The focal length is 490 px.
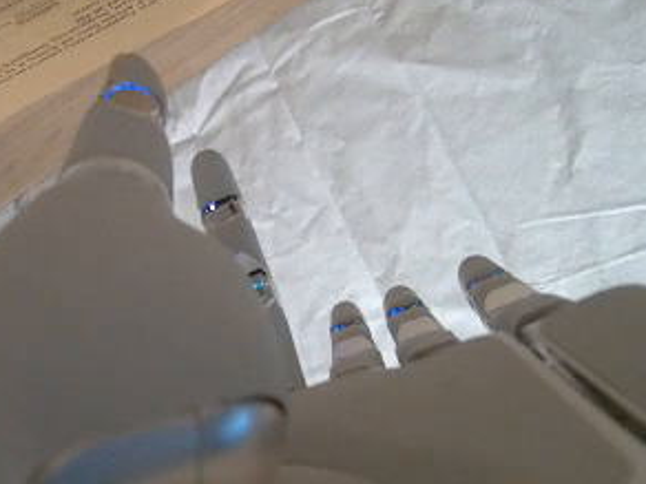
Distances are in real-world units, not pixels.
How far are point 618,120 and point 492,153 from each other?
0.304ft

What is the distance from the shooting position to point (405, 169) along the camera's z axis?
0.512 meters

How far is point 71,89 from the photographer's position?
1.446 ft

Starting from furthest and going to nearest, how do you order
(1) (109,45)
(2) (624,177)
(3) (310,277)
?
(3) (310,277)
(2) (624,177)
(1) (109,45)

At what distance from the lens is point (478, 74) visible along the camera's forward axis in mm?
489

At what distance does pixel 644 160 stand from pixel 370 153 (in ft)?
0.718

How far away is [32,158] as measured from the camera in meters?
0.536

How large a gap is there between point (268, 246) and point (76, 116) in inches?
9.83

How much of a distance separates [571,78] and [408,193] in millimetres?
156

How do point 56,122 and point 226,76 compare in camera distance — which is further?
point 226,76

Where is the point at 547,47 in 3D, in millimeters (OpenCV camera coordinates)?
(185, -153, 472)

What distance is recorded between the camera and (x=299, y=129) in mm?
536

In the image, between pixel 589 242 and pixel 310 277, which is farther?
pixel 310 277

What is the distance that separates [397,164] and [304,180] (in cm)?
9.6

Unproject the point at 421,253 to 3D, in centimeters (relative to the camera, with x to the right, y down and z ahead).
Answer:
(9.2, 1.0, 51.6)

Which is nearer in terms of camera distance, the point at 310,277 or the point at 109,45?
the point at 109,45

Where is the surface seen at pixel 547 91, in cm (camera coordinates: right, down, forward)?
(18.7, -11.9, 47.5)

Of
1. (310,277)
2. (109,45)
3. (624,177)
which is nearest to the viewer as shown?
(109,45)

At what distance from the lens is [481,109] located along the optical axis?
0.491m

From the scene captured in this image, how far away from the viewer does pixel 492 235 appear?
49.9cm

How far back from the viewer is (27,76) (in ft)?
0.863

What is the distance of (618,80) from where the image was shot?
0.461 meters

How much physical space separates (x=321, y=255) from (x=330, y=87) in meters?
0.162
